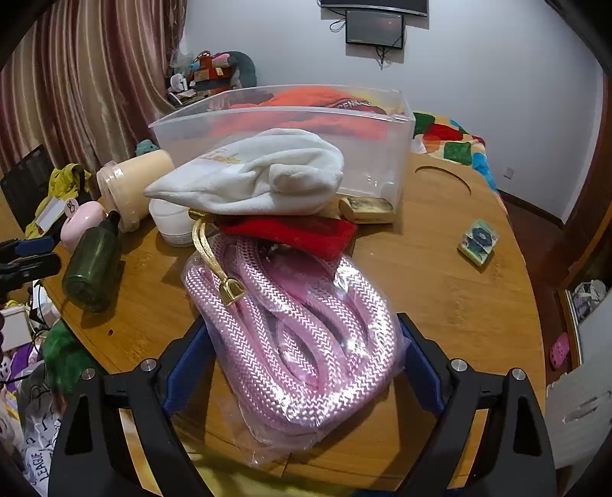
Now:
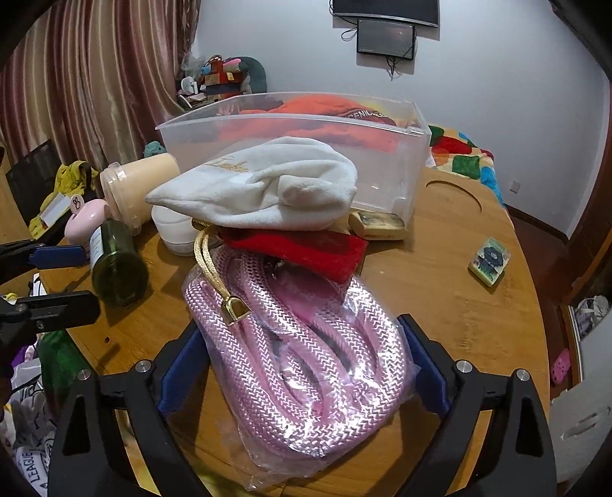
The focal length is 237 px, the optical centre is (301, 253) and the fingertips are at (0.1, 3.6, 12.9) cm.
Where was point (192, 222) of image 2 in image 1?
[189, 213]
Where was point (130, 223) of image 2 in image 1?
[128, 219]
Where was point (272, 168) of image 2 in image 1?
[263, 158]
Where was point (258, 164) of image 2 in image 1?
[249, 155]
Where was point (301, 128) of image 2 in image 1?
[292, 120]
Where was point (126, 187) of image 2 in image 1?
[123, 185]
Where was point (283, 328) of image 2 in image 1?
[278, 307]
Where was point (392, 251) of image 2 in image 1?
[381, 234]
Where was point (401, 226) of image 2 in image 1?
[389, 209]
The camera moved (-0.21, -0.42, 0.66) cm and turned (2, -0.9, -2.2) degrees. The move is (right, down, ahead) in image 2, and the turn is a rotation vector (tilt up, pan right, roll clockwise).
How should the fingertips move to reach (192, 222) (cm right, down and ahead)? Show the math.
Match in image 1: (189, 213)
Lens distortion: small
With the camera's turn undone = (189, 213) rotated by (-2, 0.9, 2.2) degrees = (196, 218)
Parallax in x = 196 - 192 = 4 px, too small to triangulate
Estimated depth ~ 11.4 cm
Right of the camera ~ -5.7 cm
Down from the camera ~ -1.7 cm
Offset = (right, down, depth) - fingertips = (-5.7, -1.7, 11.4) - (0.1, 3.6, 12.9) = (-5.8, -5.3, -1.5) cm
Would closing now pinch that exact spot? no
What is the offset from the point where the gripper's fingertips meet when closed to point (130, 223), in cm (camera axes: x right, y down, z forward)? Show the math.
Match in image 1: (128, 219)
Lens distortion: too large to triangulate
Estimated depth ~ 14.8 cm
Right of the camera ~ -13.3 cm
Down from the camera ~ -2.4 cm
Offset = (right, down, depth) - fingertips = (-13.3, -2.4, 14.8) - (0.1, 3.6, 12.9) = (-13.4, -6.0, 1.9) cm
Would closing now pinch that exact spot? no
